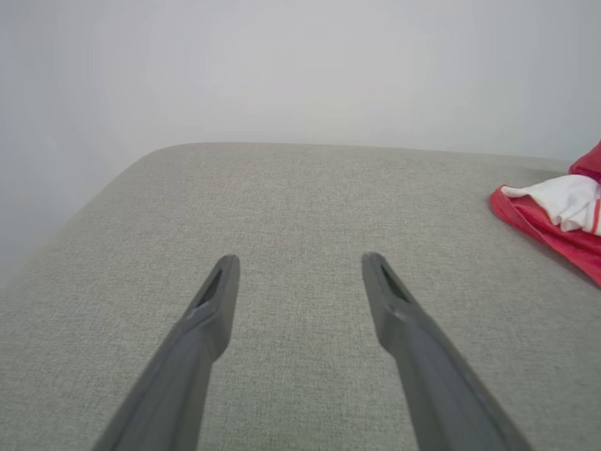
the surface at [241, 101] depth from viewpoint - 59 cm.
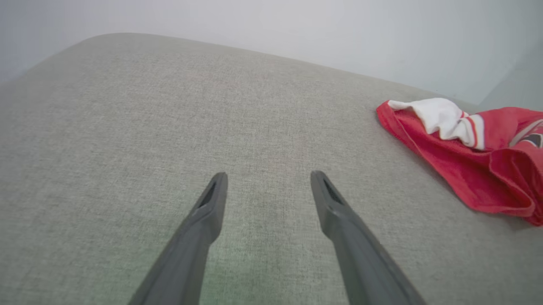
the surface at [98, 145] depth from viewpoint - 17 cm.
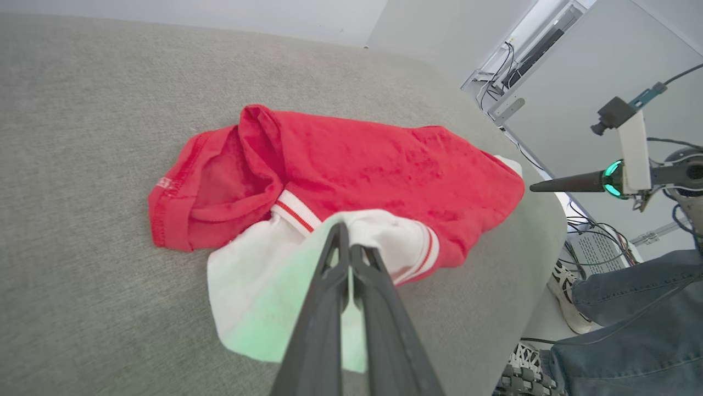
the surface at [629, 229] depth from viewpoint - 112 cm.
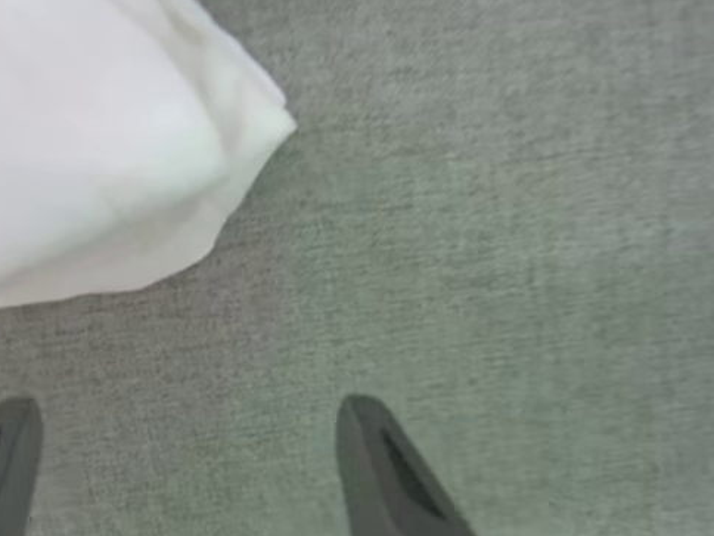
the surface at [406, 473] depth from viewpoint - 9 cm.
